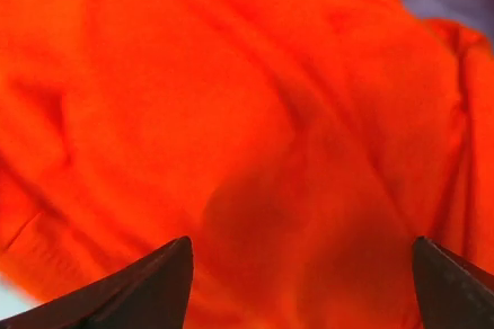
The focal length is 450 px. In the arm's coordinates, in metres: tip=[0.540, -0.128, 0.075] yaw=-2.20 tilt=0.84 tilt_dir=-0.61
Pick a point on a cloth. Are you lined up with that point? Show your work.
Cloth: at (144, 89)
Spot straight below the gripper: (301, 249)
Error right in the image ≈ -0.052 m
Error up in the image ≈ 0.055 m
Image right, in the arm's axes = (cos(yaw), sin(yaw)) = (cos(-2.20), sin(-2.20)) = (-0.589, -0.808)
Image up, in the arm's axes = (-sin(yaw), cos(yaw)) = (0.808, -0.589)
Move = error right * image right + error up * image up = -0.052 * (-0.589, -0.808) + 0.055 * (0.808, -0.589) = (0.075, 0.010) m
New position = tip + move = (0.540, -0.128) + (0.075, 0.010) = (0.615, -0.118) m
Length of the move = sqrt(0.075^2 + 0.010^2) = 0.076 m
Lined up (within 0.02 m)? 0.076 >= 0.02, so no
